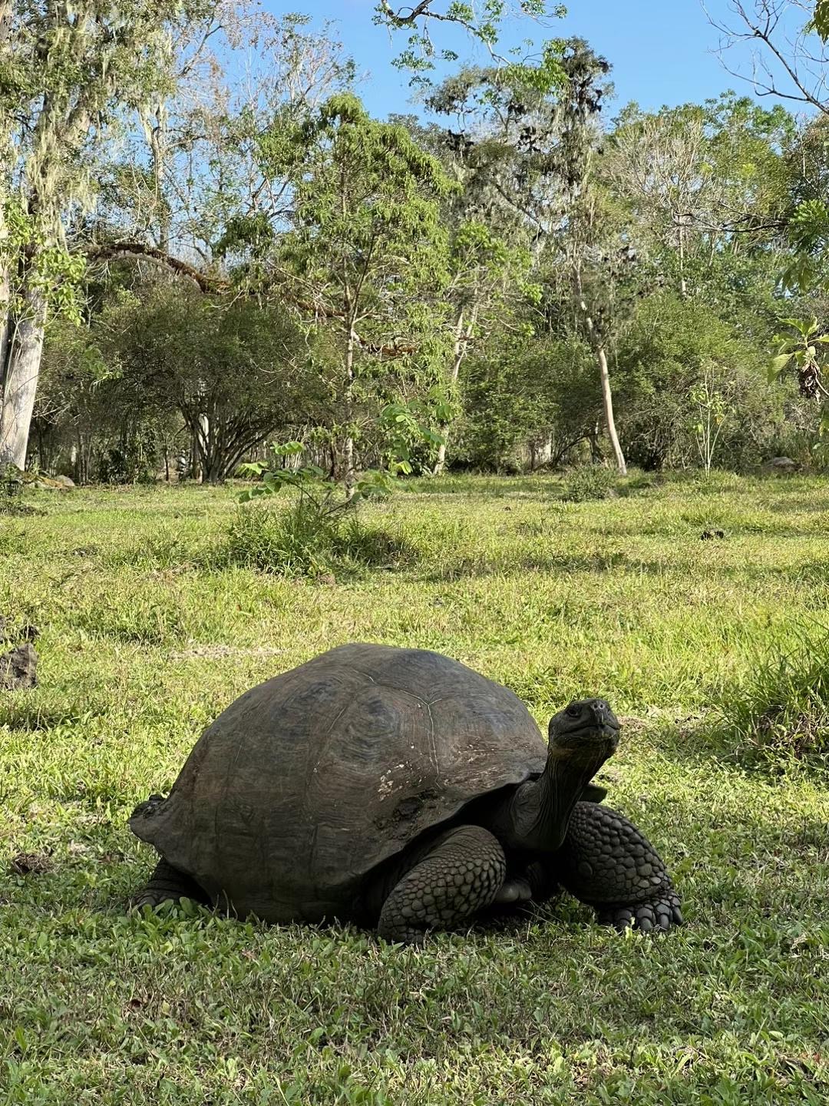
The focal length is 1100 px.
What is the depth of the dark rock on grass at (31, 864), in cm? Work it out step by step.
Endpoints: (10, 865), (51, 865)
Actual size ≈ 15.1 cm
Apparent size = 51 - 10 = 41 px
Distance = focal length × actual size / apparent size = 1100 × 15.1 / 41 = 405.1 cm
